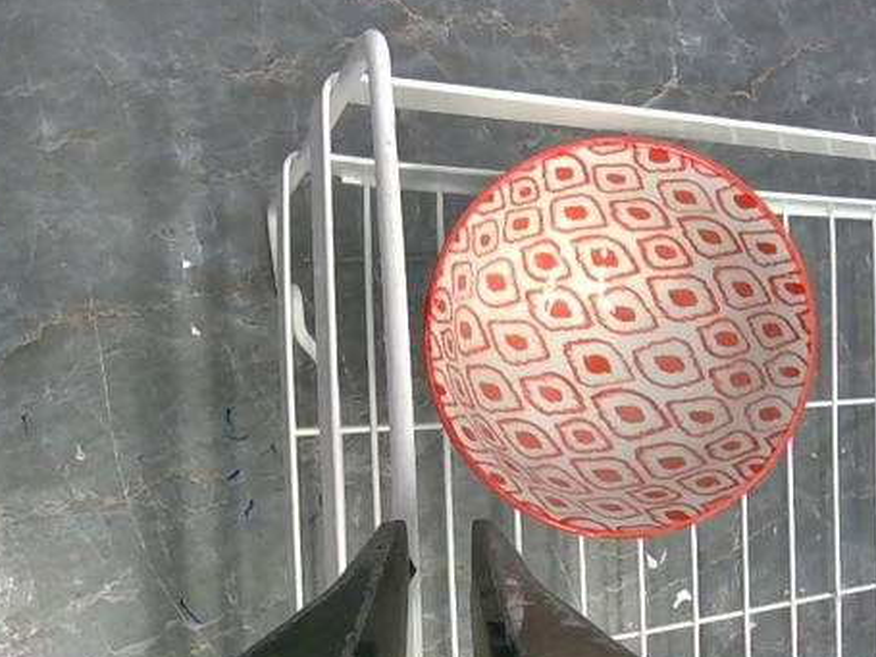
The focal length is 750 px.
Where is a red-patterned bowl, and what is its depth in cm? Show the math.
Location: (622, 330)
Edge pixels: (619, 139), (619, 536)
Span in pixels = 536 - 139 = 397 px
Actual span ≈ 12.3 cm
Depth = focal length × actual span / span in pixels = 750 × 12.3 / 397 = 23.2 cm
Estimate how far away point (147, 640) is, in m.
0.27
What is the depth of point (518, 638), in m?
0.09
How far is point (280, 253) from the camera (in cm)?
28.2
